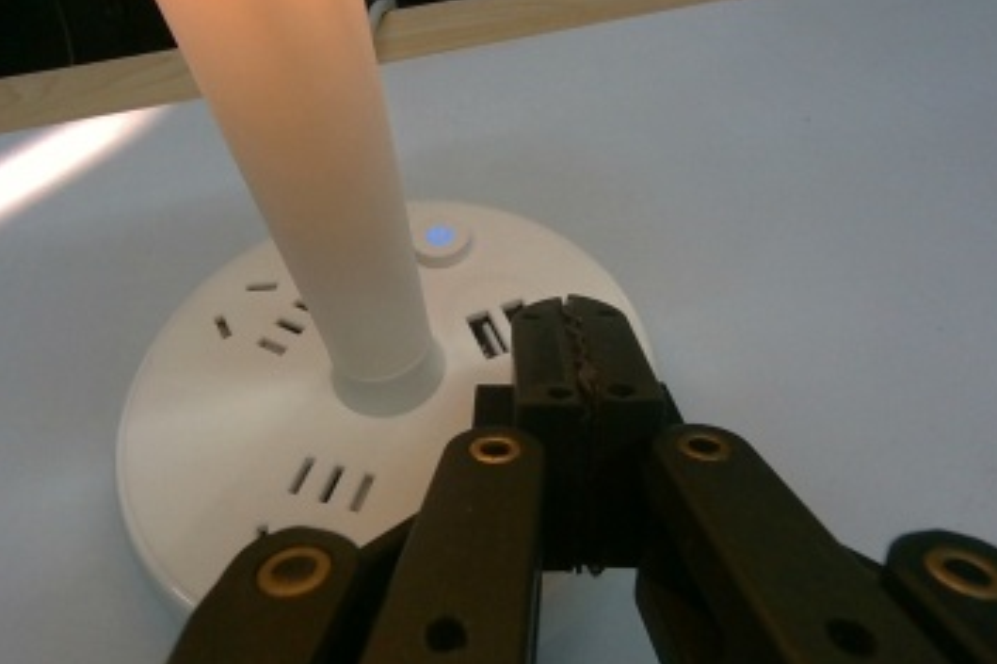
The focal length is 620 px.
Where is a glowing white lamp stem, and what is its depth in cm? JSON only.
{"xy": [278, 55], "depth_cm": 7.0}
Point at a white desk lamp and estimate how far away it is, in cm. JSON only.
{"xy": [300, 402], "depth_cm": 13.0}
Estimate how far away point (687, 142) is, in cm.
23.3
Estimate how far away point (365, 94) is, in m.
0.08
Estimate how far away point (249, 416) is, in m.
0.13
